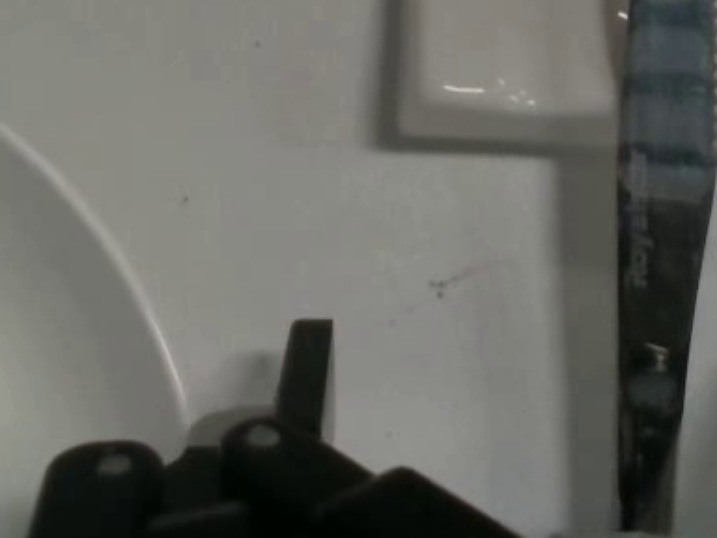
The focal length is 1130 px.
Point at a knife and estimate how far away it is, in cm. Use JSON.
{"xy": [667, 264], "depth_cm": 20.3}
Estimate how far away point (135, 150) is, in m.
0.21
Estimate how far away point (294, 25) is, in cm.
21.8
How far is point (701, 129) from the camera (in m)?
0.20
